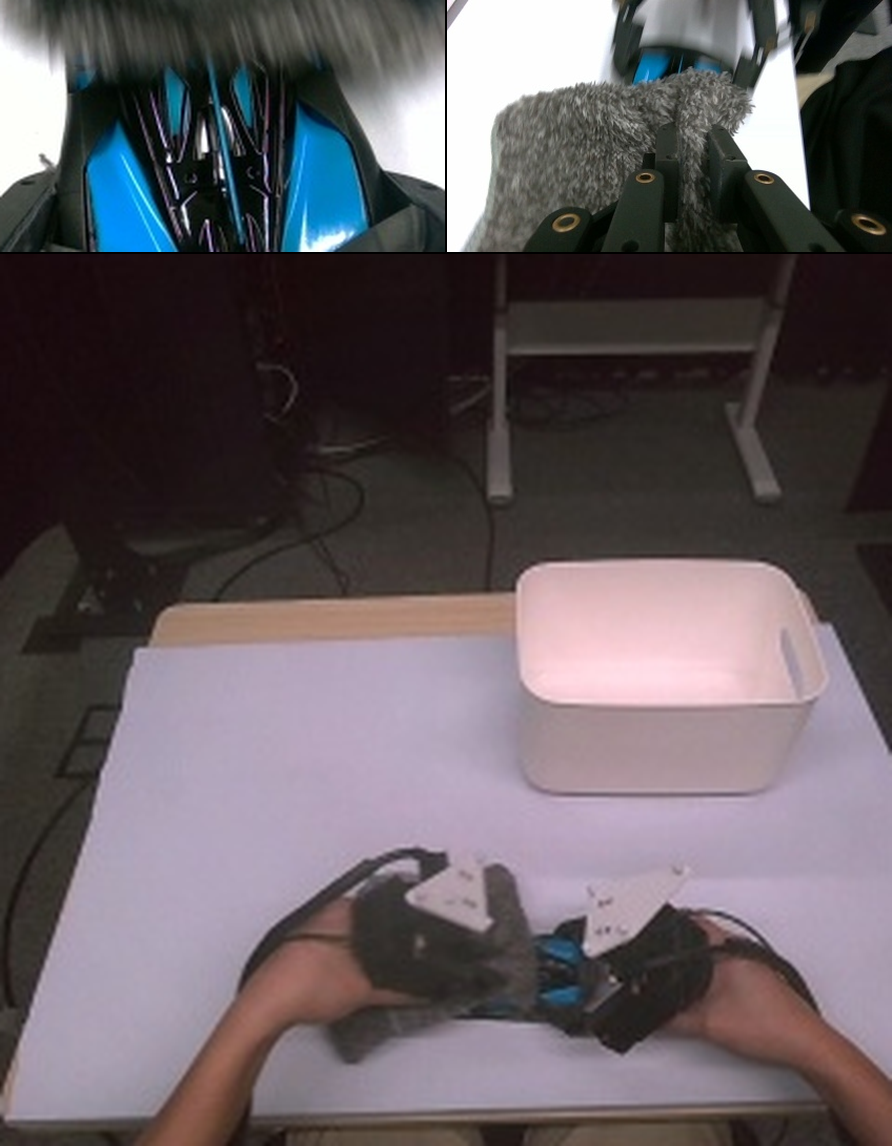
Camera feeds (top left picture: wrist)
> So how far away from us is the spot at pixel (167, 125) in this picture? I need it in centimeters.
About 8.3 centimeters from the camera.
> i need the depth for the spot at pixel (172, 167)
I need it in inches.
The camera is 3.1 inches from the spot at pixel (172, 167).
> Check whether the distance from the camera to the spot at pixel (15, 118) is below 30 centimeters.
Yes.
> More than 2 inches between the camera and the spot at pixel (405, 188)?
Yes.
